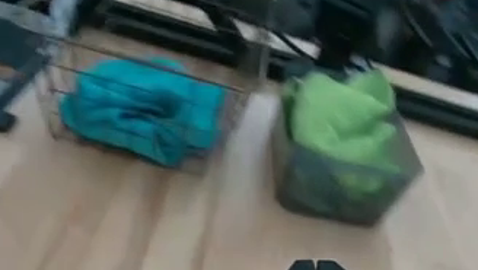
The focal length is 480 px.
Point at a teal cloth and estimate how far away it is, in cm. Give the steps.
Position in the image: (143, 108)
Opposite edges: (77, 82), (218, 129)
Span in pixels = √((218 − 77)² + (129 − 82)²) = 149 px
Actual span ≈ 14.3 cm
Depth = focal length × actual span / span in pixels = 480 × 14.3 / 149 = 46.1 cm
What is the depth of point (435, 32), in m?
2.433
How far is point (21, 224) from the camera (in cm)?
38.7
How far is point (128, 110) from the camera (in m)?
0.460
